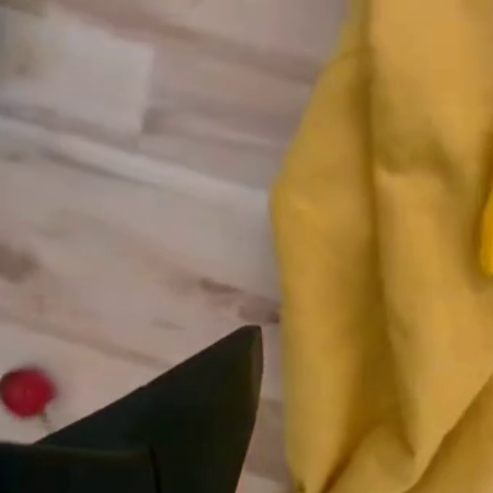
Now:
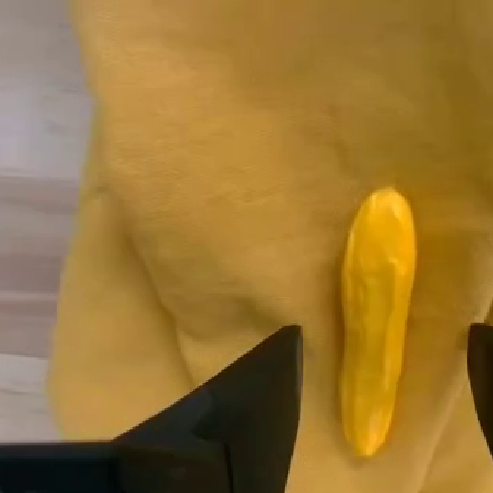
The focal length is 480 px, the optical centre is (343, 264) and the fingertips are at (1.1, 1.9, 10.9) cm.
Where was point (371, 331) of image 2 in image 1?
out of view
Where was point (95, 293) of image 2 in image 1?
[325, 128]
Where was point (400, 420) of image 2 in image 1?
out of view
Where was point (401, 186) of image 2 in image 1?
out of view
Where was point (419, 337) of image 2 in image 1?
out of view
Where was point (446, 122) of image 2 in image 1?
out of view
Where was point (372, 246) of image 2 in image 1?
out of view
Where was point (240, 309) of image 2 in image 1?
[429, 148]
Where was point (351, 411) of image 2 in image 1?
[489, 235]
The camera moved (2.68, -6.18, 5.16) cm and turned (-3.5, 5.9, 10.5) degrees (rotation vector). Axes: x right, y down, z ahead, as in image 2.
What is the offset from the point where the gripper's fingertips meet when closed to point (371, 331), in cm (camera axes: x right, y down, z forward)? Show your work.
Match in image 1: out of view, so can't triangulate
Estimated depth ~ 10.7 cm
Right of the camera = (x - centre x) * depth / focal length = (371 - 343) * 10.7 / 480 = 0.6 cm
Down from the camera = (y - centre y) * depth / focal length = (331 - 264) * 10.7 / 480 = 1.5 cm
From the fingertips = (right, down, depth) - fingertips = (0.6, 1.5, 10.7) - (1.1, 1.9, 10.9) = (-0.5, -0.4, -0.2) cm
If I closed now, would that point be between the fingertips? yes
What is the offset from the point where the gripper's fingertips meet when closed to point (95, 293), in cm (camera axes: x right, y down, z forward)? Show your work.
Match in image 1: (325, 128)
Lens distortion: small
Corrected for the turn = (325, 128) rotated by (3.5, -5.9, -10.5) degrees = (246, 104)
Parallax in y = 104 - 293 = -189 px
Pixels from centre = 104 - 264 = -160 px
Depth = (focal length * move down - pixels from centre * move ahead) / parallax = (480 * (-6.18) - (-160) * 5.16) / (-189) = (-2966.4 - (-825.6)) / (-189) = -2140.8 / (-189) = 11.3 cm
Right of the camera = (x - centre x) * depth / focal length = (95 - 343) * 11.3 / 480 = -5.8 cm
Down from the camera = (y - centre y) * depth / focal length = (293 - 264) * 11.3 / 480 = 0.7 cm
From the fingertips = (right, down, depth) - fingertips = (-5.8, 0.7, 11.3) - (1.1, 1.9, 10.9) = (-6.9, -1.2, 0.4) cm
If I closed now, would that point be between the fingertips? no
